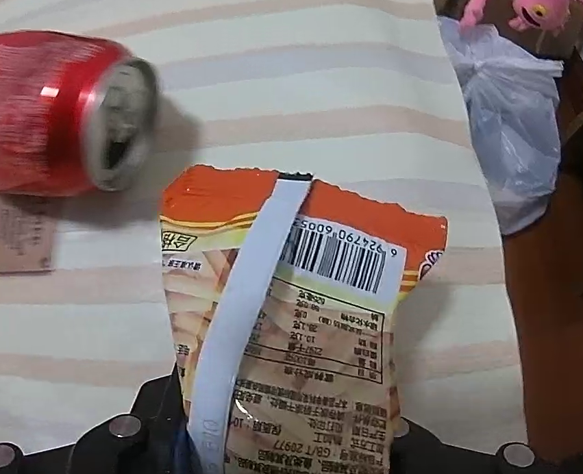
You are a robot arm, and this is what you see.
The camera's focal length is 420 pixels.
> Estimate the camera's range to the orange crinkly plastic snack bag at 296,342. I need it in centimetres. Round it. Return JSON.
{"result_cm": 8}
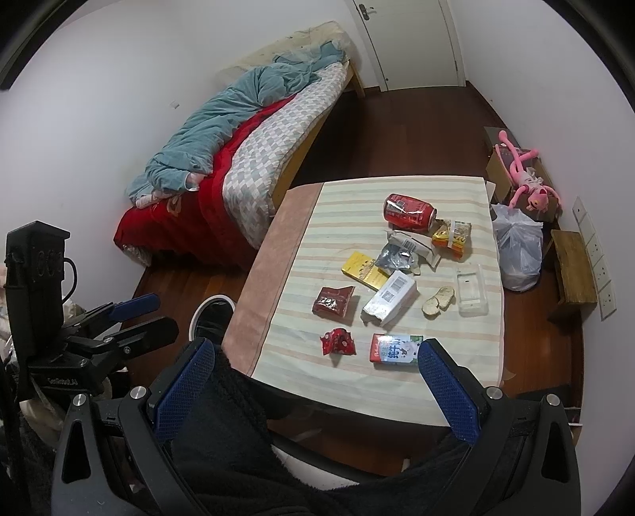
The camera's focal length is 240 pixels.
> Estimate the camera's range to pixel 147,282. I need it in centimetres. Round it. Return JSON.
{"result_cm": 170}
